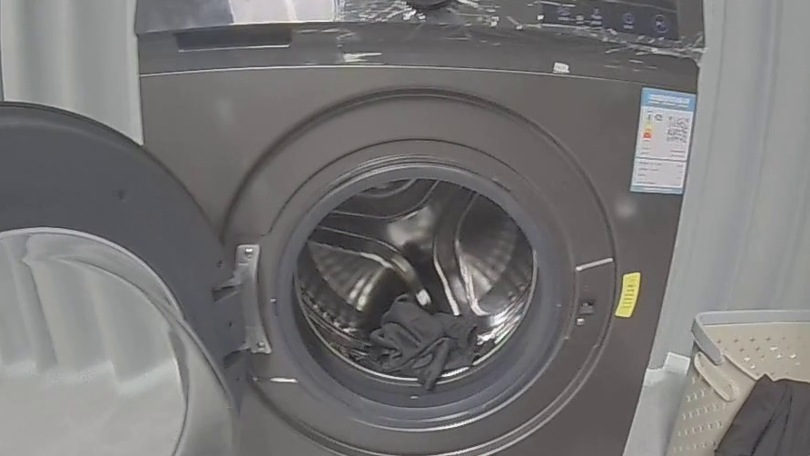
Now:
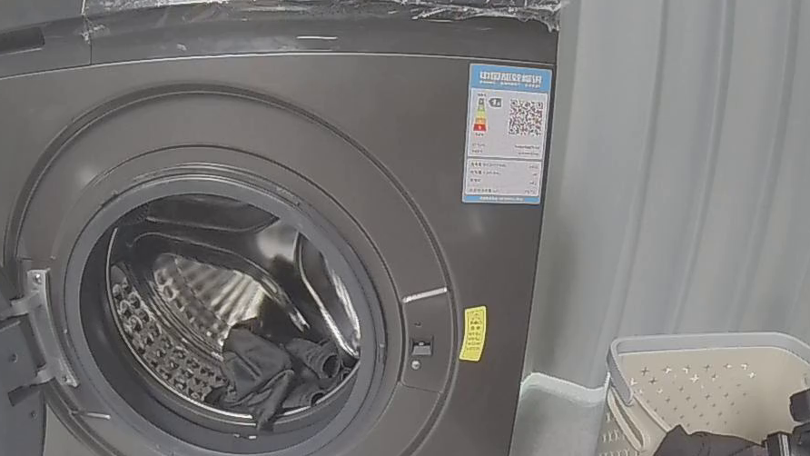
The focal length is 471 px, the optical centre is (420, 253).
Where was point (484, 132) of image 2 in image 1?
[649, 138]
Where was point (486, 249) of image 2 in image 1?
[642, 228]
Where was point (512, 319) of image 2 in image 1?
[657, 283]
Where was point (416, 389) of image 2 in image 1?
[576, 343]
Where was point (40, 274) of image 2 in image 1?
[251, 249]
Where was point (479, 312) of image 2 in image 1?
[634, 278]
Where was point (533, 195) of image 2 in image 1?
[678, 187]
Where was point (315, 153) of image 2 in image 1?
[525, 150]
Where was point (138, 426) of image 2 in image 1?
[328, 387]
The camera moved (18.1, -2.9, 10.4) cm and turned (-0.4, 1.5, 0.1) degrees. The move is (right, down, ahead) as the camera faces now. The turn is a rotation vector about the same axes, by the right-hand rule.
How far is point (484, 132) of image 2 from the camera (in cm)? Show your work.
In image 1: (649, 138)
Lens distortion: too large to triangulate
Depth by eye ≈ 36.7 cm
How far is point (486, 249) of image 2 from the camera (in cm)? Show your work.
In image 1: (642, 228)
Lens distortion: too large to triangulate
Depth by eye ≈ 40.1 cm
